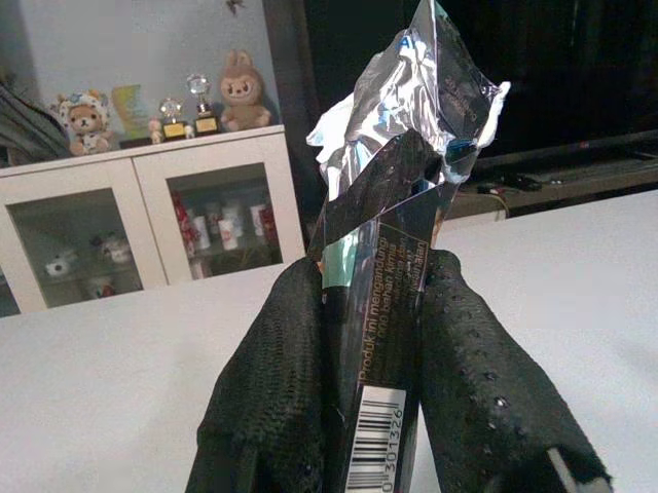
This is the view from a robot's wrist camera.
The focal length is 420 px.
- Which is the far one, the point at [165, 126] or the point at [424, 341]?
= point at [165, 126]
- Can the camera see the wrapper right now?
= Yes.
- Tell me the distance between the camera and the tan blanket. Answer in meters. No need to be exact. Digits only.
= Not in frame.
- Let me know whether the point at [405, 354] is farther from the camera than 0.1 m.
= No.
